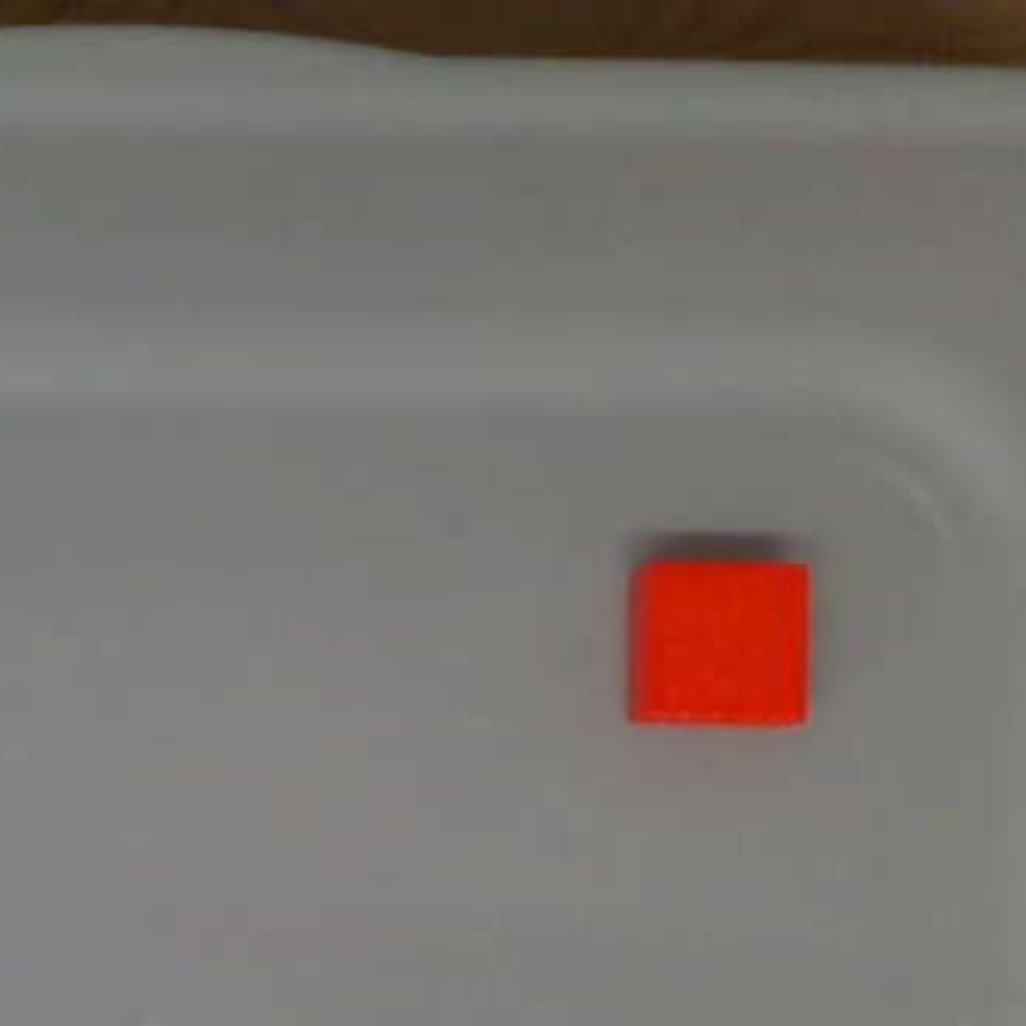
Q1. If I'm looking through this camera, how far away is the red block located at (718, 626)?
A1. about 51.7cm

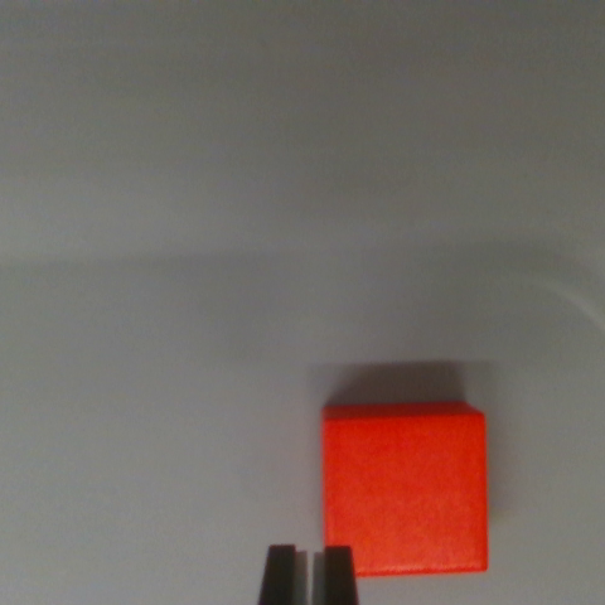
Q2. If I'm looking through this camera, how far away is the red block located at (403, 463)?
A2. about 21.1cm

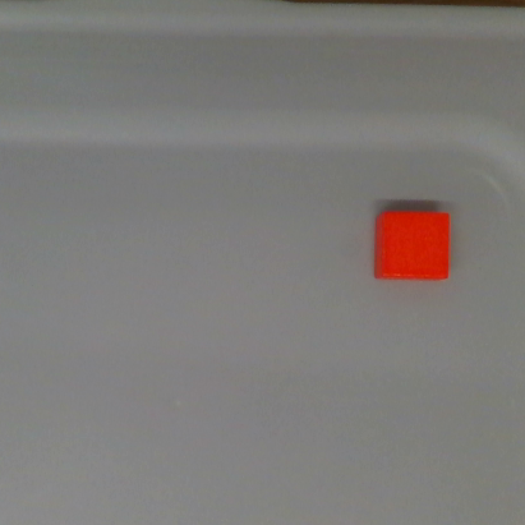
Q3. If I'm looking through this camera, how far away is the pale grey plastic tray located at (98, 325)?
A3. about 53.1cm

